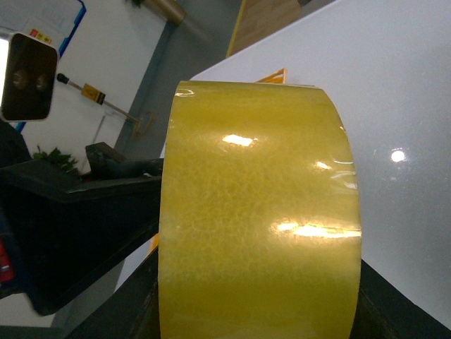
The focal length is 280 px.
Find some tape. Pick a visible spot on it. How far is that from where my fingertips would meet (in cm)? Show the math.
Where the fingertips would meet: pixel (247, 236), depth ~ 10.0 cm
Tape: pixel (261, 239), depth ~ 6.4 cm
Ahead = object depth - fingertip depth = 6.4 - 10.0 = -3.6 cm
Right of the fingertips ~ 0.0 cm
Down from the fingertips ~ -0.7 cm
Total distance = sqrt(ahead**2 + right**2 + down**2) = sqrt((-3.6)**2 + 0.0**2 + (-0.7)**2) = 3.7 cm
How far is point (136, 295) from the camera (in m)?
0.066
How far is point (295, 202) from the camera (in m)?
0.066
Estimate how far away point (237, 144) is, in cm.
6.9
